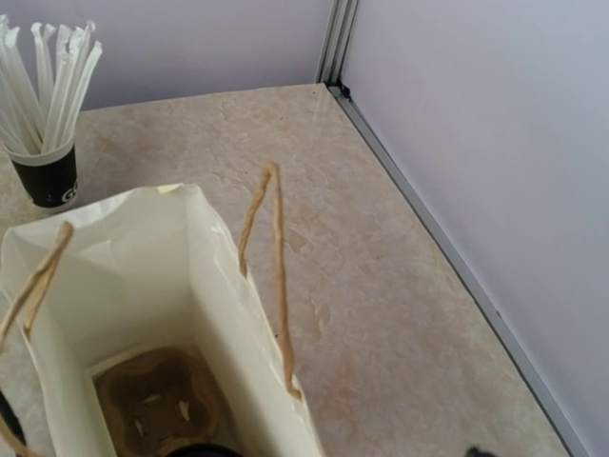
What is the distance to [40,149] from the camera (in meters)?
0.551

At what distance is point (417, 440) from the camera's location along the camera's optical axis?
1.582 feet

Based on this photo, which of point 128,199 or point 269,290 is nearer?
point 128,199

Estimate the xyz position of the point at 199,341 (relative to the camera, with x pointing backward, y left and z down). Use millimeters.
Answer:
(-450, 96, 107)

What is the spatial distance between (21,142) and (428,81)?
548 millimetres

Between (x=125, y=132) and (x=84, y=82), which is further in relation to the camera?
(x=125, y=132)

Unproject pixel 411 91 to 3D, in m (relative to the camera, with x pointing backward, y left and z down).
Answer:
(-0.715, -0.170, -0.209)

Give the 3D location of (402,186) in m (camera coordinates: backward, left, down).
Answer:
(-0.736, -0.158, -0.066)

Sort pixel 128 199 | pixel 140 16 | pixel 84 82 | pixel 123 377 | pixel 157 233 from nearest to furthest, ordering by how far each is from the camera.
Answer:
1. pixel 128 199
2. pixel 157 233
3. pixel 123 377
4. pixel 84 82
5. pixel 140 16

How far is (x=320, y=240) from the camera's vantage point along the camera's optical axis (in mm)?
636

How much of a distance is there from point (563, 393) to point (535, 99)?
35.1 cm

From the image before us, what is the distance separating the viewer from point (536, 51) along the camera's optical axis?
1.596ft

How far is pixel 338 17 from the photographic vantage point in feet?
2.693

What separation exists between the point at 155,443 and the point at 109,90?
1.891ft

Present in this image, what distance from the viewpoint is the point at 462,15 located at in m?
0.578

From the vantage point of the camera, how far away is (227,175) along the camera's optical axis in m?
0.683

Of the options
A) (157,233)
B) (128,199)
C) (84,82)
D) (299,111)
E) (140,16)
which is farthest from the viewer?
(299,111)

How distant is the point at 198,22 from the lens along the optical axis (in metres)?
0.737

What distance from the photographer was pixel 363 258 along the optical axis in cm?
62.8

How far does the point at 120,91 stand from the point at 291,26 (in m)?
0.317

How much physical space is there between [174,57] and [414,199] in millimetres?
453

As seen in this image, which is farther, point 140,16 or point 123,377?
point 140,16

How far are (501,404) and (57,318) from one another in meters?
0.476
